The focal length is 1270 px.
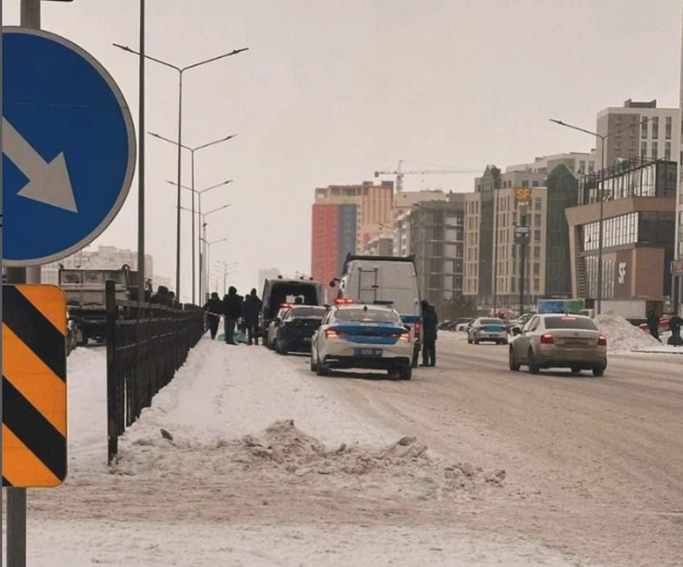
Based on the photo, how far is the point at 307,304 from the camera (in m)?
49.3

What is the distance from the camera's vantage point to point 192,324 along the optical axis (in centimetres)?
3609

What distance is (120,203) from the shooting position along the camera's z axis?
4.95m

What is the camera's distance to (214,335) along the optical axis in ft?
163

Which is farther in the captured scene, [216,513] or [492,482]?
[492,482]

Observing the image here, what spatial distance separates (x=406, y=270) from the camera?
3369cm

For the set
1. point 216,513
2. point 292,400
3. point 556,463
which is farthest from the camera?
point 292,400

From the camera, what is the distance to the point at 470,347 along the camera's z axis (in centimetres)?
6078

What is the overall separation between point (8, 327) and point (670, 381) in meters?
25.3

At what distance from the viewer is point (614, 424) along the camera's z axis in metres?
16.0

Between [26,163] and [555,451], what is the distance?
9.00m

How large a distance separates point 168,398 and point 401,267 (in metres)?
17.9

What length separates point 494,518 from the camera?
840cm

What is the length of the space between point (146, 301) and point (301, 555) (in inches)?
380

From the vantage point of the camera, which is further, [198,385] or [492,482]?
[198,385]

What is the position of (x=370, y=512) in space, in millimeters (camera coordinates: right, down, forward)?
(191, 1526, 8445)

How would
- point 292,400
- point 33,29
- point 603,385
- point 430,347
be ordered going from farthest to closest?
point 430,347 > point 603,385 > point 292,400 > point 33,29

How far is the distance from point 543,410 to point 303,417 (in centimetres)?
464

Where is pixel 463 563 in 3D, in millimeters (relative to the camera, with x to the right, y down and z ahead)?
(648, 1485, 6730)

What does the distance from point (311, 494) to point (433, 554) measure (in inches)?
92.5

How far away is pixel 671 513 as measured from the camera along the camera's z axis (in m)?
8.92

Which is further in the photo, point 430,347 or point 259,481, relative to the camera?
point 430,347

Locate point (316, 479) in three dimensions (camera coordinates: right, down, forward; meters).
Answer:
(-0.20, 1.54, 9.98)
